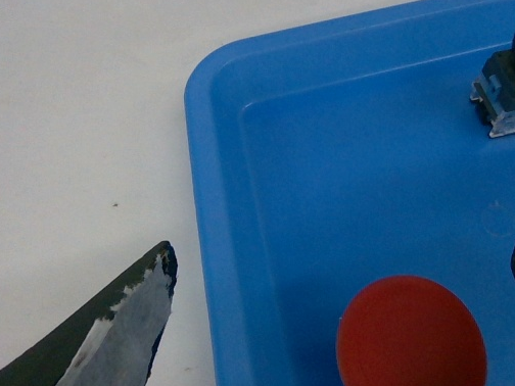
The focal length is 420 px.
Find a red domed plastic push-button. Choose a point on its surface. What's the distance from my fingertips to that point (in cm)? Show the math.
Where the fingertips would meet: pixel (349, 256), depth ≈ 10.0 cm
Red domed plastic push-button: pixel (409, 337), depth ≈ 10.5 cm
Ahead = object depth − fingertip depth = 10.5 − 10.0 = 0.5 cm
Right of the fingertips ≈ 1.6 cm
Down from the fingertips ≈ 2.2 cm
Straight-line distance = √(ahead² + right² + down²) = √(0.5² + 1.6² + 2.2²) = 2.8 cm
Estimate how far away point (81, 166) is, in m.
0.232
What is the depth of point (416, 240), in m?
0.196
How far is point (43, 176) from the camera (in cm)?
23.1
